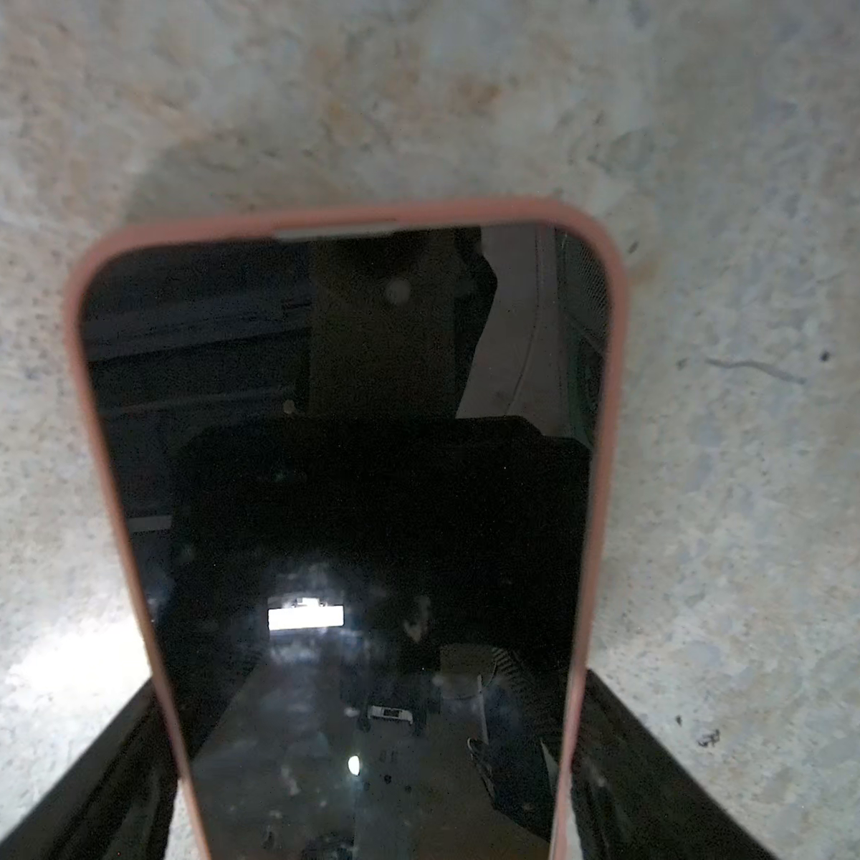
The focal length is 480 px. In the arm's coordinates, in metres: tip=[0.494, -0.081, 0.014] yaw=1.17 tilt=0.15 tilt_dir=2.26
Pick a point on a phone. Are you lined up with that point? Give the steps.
Phone: pixel (386, 718)
Where the gripper would land: (365, 700)
Offset right in the image ≈ 0.002 m
Offset up in the image ≈ 0.007 m (measured parallel to the ground, though from here the point appears below the landing spot)
Image right, in the arm's axes = (cos(yaw), sin(yaw)) = (cos(1.17), sin(1.17)) = (0.390, 0.921)
Image up, in the arm's axes = (-sin(yaw), cos(yaw)) = (-0.921, 0.390)
Move = offset right × image right + offset up × image up = 0.002 × (0.390, 0.921) + 0.007 × (-0.921, 0.390) = (-0.006, 0.005) m
Target = tip + move = (0.494, -0.081) + (-0.006, 0.005) = (0.488, -0.076) m
Distance to move = √((-0.006)² + 0.005²) = 0.008 m
Lined up (within 0.02 m)? 0.008 < 0.02, so yes
